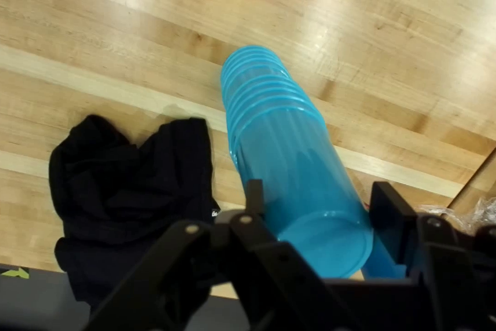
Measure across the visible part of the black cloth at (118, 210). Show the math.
True span ≈ 17.5 cm
Opposite edges: (59, 215), (215, 203)
Span in the image = √((215 - 59)² + (215 - 203)²) = 156 px
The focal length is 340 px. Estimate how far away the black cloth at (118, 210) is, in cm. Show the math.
Depth = focal length × true span / span in the image = 340 × 17.5 / 156 = 38.1 cm
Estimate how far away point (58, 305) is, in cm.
195.7
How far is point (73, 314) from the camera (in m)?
2.011
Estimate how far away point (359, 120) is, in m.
0.434
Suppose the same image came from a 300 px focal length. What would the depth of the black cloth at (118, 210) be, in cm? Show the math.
Depth = focal length × true span / span in the image = 300 × 17.5 / 156 = 33.7 cm
